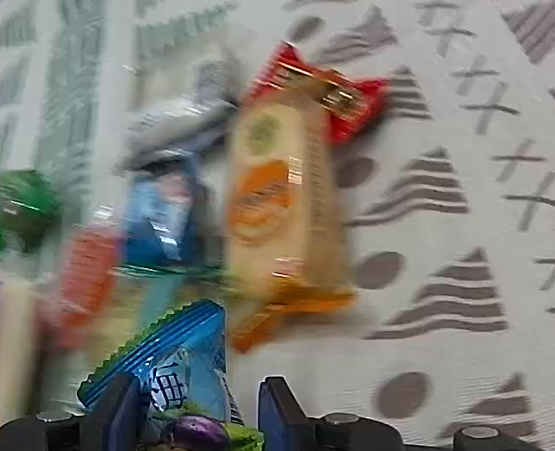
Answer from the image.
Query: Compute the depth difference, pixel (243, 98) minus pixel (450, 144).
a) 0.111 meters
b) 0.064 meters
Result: b) 0.064 meters
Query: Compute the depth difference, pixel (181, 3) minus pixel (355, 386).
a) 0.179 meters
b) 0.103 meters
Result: a) 0.179 meters
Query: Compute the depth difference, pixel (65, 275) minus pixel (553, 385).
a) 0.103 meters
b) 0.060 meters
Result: a) 0.103 meters
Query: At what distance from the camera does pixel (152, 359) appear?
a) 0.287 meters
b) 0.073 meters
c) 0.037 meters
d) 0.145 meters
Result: d) 0.145 meters
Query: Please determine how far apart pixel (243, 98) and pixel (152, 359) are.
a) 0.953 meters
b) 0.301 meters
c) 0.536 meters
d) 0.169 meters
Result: d) 0.169 meters
